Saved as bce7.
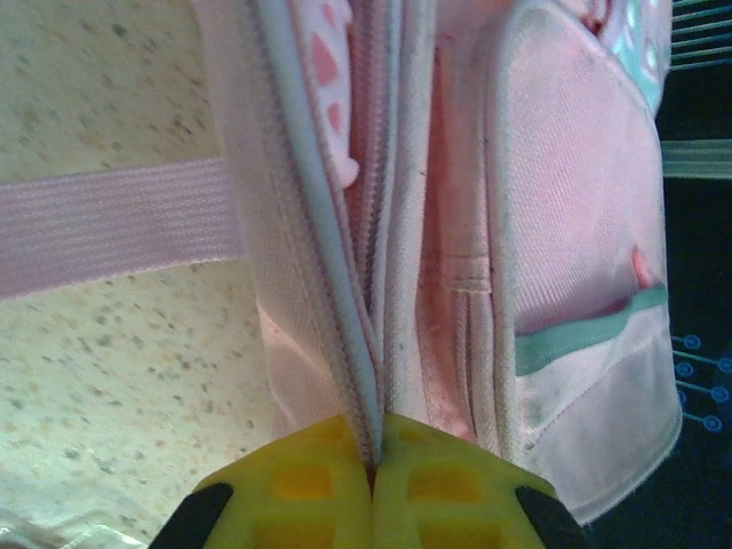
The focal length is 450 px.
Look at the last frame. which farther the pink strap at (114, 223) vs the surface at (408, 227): the pink strap at (114, 223)
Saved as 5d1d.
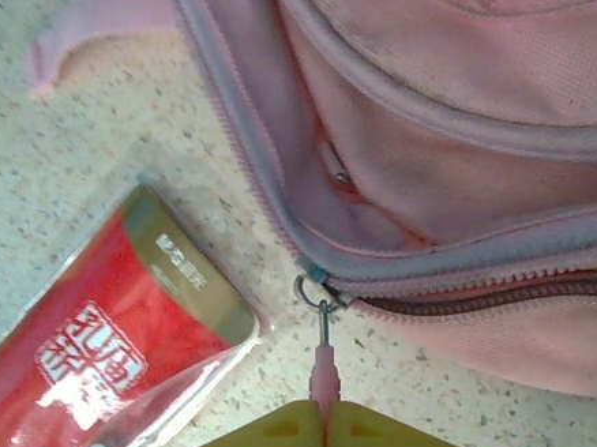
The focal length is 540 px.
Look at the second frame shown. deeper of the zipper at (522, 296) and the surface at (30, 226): the surface at (30, 226)
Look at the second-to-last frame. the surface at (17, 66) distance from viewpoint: 4.3 in
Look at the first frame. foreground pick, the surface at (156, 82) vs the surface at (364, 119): the surface at (364, 119)
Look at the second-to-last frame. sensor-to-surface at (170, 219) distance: 5.1 in
